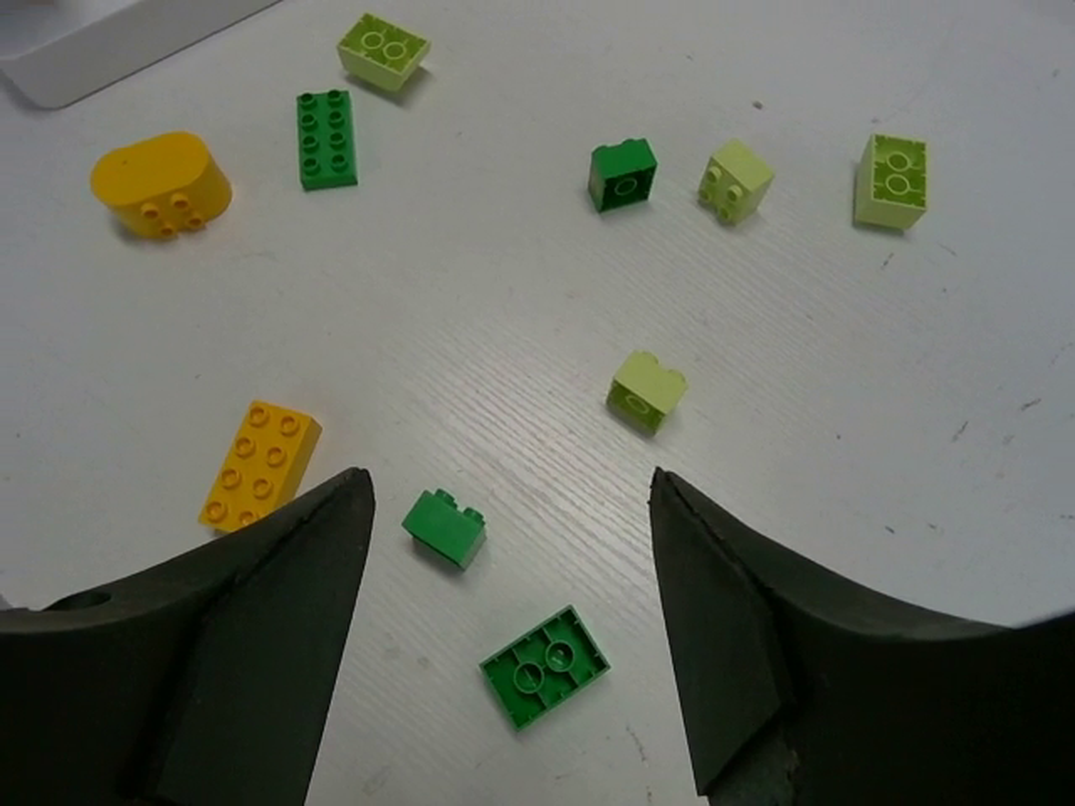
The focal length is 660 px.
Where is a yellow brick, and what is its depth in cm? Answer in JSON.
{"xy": [261, 462], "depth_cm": 31.3}
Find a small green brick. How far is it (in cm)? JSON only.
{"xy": [445, 529], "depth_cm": 29.4}
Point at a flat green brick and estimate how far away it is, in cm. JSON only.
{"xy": [546, 667], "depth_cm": 28.6}
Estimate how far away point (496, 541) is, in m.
0.320
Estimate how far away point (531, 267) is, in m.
0.370
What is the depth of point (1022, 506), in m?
0.329
